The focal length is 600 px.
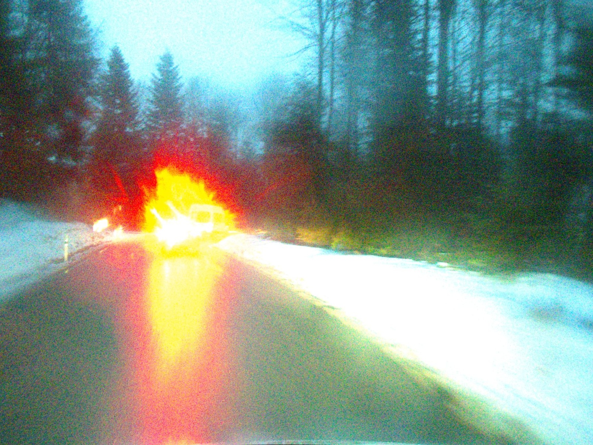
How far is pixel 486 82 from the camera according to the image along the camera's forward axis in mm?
31886

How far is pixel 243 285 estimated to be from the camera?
13.6 m

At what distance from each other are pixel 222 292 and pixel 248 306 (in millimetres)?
2577

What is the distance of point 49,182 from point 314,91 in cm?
1750

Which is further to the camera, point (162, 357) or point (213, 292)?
point (213, 292)

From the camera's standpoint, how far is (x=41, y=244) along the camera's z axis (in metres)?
22.8

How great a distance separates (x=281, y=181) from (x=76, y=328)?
25.6 meters

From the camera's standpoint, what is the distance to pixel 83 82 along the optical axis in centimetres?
3852

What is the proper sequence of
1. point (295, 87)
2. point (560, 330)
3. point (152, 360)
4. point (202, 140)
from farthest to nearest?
point (202, 140)
point (295, 87)
point (560, 330)
point (152, 360)

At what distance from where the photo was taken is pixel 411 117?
21.1 m

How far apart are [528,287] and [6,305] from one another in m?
10.1

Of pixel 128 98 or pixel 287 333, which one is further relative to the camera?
pixel 128 98

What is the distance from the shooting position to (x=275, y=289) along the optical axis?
43.2ft

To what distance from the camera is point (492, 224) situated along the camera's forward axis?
45.2 feet

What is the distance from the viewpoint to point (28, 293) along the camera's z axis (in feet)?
41.4

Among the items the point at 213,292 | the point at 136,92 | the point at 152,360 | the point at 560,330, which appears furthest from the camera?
the point at 136,92

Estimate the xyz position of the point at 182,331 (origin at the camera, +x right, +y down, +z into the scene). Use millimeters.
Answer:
(-1540, 1408, 8094)

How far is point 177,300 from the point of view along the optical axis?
11.4 metres

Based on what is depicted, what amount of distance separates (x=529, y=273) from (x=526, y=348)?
699 cm

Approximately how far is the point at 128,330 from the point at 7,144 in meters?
26.5

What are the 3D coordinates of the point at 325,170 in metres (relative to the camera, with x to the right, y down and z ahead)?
(1.67, -2.87, 34.41)

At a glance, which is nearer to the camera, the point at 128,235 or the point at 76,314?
the point at 76,314

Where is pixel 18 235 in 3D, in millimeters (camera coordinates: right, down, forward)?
(-10659, 474, 22727)
